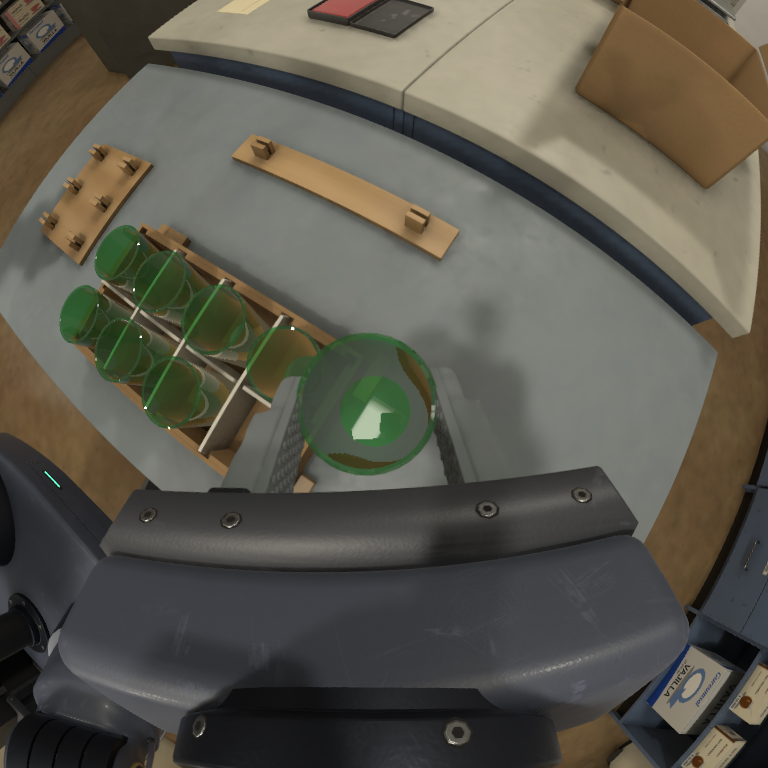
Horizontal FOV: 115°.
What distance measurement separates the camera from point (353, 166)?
1.240 ft

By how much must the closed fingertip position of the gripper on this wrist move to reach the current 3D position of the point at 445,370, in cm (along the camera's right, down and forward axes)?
(3.2, -0.9, -0.9)

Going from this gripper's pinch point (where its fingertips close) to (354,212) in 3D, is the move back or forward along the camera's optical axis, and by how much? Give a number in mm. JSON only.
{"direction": "forward", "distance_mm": 201}

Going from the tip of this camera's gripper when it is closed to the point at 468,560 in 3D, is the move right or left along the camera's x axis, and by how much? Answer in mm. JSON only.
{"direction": "right", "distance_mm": 21}

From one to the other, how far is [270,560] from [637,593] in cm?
6.3

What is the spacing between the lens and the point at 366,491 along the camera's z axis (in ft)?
0.250

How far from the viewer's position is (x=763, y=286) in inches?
49.96

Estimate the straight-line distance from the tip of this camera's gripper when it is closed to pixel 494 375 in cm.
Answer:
22.0

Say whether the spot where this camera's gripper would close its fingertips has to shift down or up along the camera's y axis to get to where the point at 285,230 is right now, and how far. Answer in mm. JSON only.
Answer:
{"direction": "up", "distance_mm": 164}

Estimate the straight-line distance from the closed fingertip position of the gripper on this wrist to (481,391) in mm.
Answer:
212

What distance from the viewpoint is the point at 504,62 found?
346 mm

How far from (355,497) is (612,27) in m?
0.494

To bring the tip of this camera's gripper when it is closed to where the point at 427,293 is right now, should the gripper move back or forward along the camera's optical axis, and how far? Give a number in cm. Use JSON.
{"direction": "forward", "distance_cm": 19.8}

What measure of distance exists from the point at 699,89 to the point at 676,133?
0.075m

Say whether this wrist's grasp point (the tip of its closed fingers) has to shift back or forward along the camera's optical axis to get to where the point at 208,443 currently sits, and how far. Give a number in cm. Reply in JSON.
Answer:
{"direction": "forward", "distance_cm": 12.4}

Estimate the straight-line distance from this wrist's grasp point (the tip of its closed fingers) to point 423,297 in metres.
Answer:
0.220

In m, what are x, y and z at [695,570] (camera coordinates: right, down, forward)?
(1.343, 0.804, 1.122)

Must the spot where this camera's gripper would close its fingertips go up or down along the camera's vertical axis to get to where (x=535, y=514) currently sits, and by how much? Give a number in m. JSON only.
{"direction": "down", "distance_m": 0.021}

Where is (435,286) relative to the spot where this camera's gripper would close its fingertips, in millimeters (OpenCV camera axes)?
(57, -99, 198)

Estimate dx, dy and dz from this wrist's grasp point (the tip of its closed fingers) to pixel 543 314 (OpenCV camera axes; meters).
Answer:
(0.168, -0.074, 0.196)
